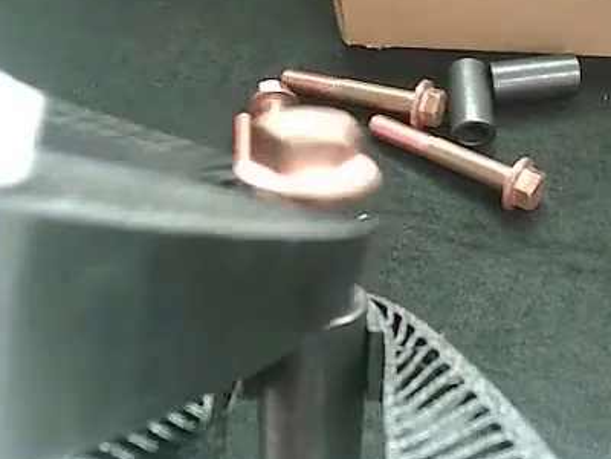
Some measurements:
which one closer to camera, the spot at pixel (208, 29) or the spot at pixel (512, 352)? the spot at pixel (512, 352)
Where along the depth axis is the spot at pixel (455, 170), counting from the camera? 27.1 cm
The spot at pixel (396, 254) vs the spot at pixel (607, 369): is the first one nearer the camera? no
Distance between the spot at pixel (530, 66) and the spot at pixel (512, 352) please 11.8 cm
Guess how far the spot at pixel (530, 66) is from the lens. 27.3 cm
In the actual world, the spot at pixel (578, 211) is how far from the spot at pixel (607, 369)? 6.1 cm
How much distance separates the camera from the spot at pixel (578, 211)? 25.2 cm
